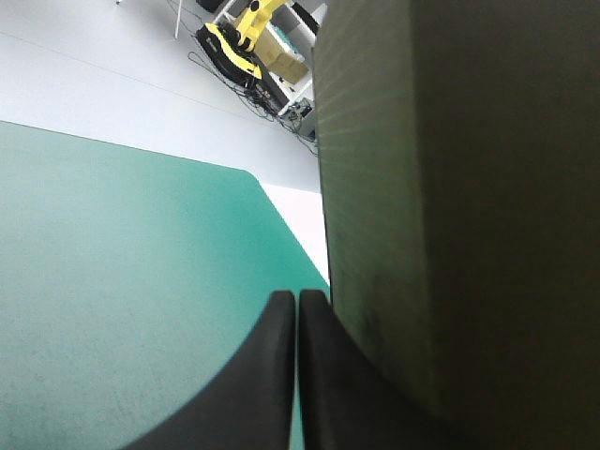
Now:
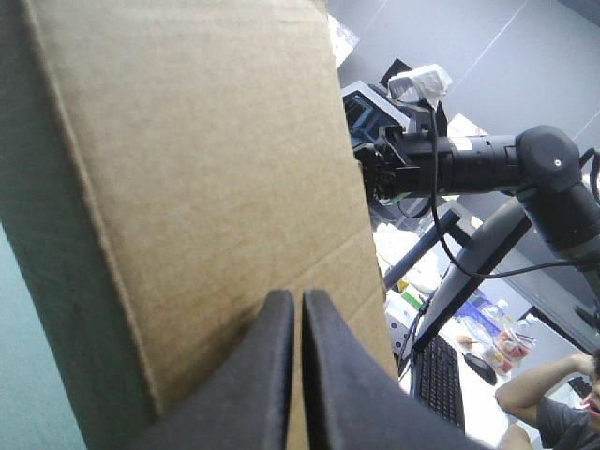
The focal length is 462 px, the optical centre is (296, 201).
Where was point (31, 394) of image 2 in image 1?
[113, 359]
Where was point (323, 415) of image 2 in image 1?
on the gripper
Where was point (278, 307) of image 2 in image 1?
on the gripper
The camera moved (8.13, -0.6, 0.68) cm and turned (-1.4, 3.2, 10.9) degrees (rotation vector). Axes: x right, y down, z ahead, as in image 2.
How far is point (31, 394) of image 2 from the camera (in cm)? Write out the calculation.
In image 1: (113, 359)
Lens distortion: small
Without the rotation = (113, 359) rotated by (1.4, -3.2, -10.9) degrees = (117, 384)
Disparity in x = 117 - 31 = 86 px
Pixels from centre = 117 - 296 = -179 px
Depth = (focal length · move right - pixels from centre · move ahead) / disparity = (462 · 8.13 - (-179) · 0.68) / 86 = (3756.06 - (-121.72)) / 86 = 3877.78 / 86 = 45.1 cm
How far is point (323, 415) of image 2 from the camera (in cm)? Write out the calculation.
In image 1: it moves with the camera, so can't triangulate
Depth ≈ 6.9 cm
